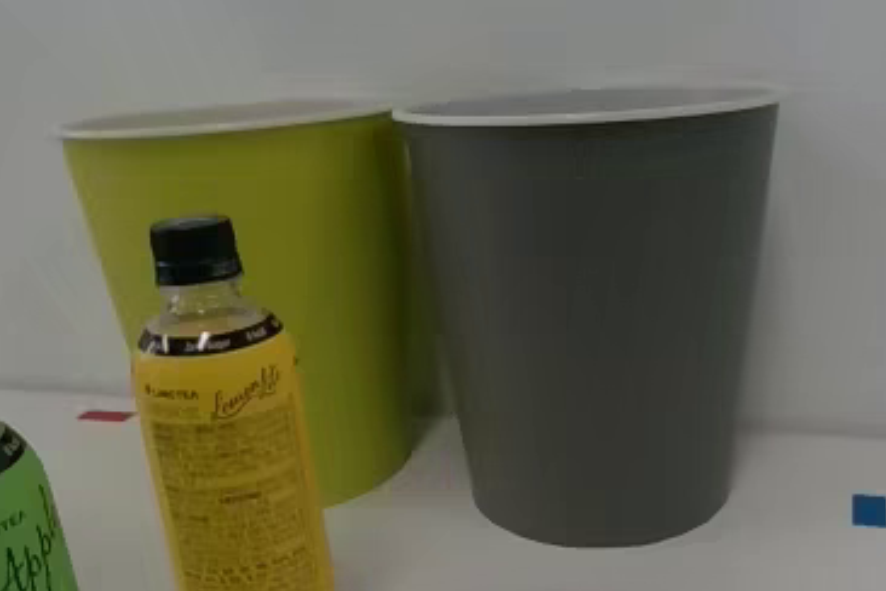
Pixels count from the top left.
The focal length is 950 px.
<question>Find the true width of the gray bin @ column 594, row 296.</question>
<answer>16.0cm</answer>
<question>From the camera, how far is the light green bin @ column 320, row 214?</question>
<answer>The camera is 50.5cm from the light green bin @ column 320, row 214.</answer>
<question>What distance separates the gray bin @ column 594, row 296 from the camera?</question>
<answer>It's about 45.2cm away.</answer>
